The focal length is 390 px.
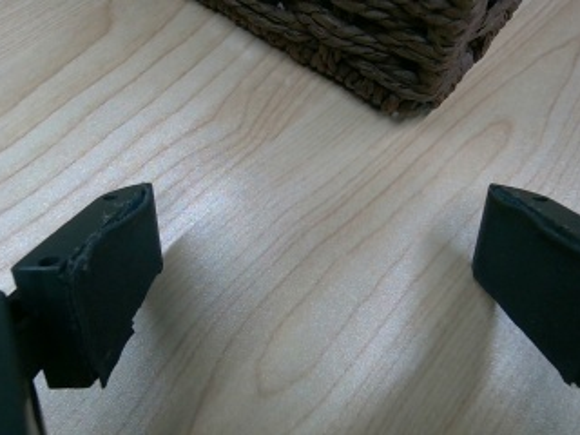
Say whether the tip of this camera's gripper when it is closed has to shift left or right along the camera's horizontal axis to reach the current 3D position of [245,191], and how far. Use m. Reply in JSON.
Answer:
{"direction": "left", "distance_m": 0.023}

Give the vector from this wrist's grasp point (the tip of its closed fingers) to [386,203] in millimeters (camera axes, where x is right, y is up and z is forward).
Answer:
(18, 6, 0)

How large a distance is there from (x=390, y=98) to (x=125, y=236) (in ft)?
0.28

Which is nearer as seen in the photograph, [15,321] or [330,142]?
[15,321]

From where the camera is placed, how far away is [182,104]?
12.6cm

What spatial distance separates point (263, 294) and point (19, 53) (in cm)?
12.0

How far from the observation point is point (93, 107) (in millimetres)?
125

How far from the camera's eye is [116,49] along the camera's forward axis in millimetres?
135

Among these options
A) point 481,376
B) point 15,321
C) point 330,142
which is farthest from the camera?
point 330,142

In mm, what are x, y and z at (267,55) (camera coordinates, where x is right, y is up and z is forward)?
(-8, 56, 135)

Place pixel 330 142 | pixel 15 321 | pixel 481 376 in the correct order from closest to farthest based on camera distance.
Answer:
1. pixel 15 321
2. pixel 481 376
3. pixel 330 142

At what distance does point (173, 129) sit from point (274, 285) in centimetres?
5.9

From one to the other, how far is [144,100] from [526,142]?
12.1 centimetres

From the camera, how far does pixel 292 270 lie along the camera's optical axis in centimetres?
10.4

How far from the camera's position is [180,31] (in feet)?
0.45

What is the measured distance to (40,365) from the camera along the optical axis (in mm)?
64

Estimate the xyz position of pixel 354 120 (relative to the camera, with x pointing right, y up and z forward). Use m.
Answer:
(0.020, 0.030, 0.124)

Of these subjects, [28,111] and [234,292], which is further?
[28,111]

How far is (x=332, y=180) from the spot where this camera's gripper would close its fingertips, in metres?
0.01

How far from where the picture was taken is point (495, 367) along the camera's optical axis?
9.4cm

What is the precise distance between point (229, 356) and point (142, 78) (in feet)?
0.31

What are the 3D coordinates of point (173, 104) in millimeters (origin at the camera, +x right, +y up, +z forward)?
(-37, 36, 126)

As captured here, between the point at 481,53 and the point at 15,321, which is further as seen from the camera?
the point at 481,53

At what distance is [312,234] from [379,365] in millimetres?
37

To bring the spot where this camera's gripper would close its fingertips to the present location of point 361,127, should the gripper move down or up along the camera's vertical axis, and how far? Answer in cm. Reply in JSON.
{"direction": "up", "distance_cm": 3.0}

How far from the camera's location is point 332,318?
0.10 meters

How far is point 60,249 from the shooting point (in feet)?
0.21
